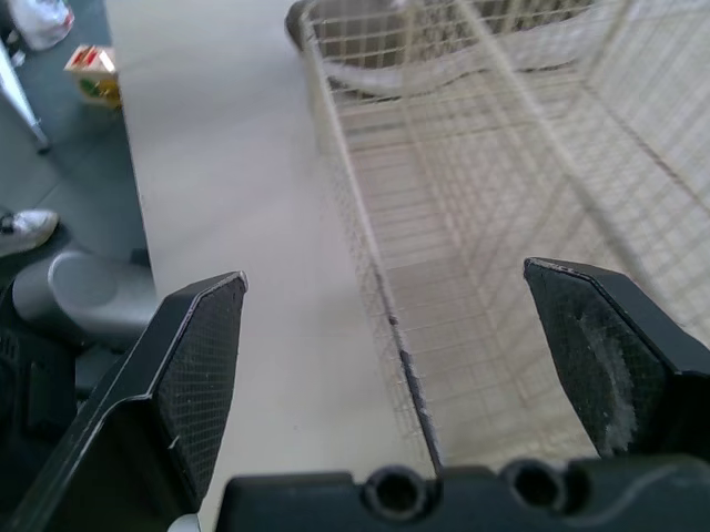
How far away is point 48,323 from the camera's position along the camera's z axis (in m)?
0.362

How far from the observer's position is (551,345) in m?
0.091

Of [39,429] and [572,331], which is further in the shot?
[39,429]

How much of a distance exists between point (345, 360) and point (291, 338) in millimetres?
36

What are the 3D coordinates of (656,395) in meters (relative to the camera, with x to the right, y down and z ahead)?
(0.043, 0.019, 0.061)

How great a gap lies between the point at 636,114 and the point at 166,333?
0.433m

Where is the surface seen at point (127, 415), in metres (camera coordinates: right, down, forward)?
(-0.031, 0.020, 0.057)

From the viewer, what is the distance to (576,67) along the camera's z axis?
394mm

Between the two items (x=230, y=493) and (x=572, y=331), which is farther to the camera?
(x=572, y=331)

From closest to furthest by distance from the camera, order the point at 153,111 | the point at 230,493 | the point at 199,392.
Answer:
1. the point at 230,493
2. the point at 199,392
3. the point at 153,111

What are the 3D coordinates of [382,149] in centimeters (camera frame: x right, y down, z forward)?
(2.1, -9.1, 34.2)

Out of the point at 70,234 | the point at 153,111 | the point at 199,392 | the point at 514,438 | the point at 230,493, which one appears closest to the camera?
the point at 230,493

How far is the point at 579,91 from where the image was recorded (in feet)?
1.245

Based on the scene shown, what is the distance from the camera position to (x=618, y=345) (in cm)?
6.8

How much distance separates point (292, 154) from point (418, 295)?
15.0 cm

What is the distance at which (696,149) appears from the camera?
13.97 inches

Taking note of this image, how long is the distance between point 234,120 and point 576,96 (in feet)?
0.969

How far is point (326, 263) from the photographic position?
0.291 meters

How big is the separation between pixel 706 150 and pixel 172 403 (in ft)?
1.465

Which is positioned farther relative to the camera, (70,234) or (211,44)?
(70,234)

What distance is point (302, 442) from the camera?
237 mm

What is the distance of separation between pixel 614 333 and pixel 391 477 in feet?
0.145

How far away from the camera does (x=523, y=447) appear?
9.35 inches
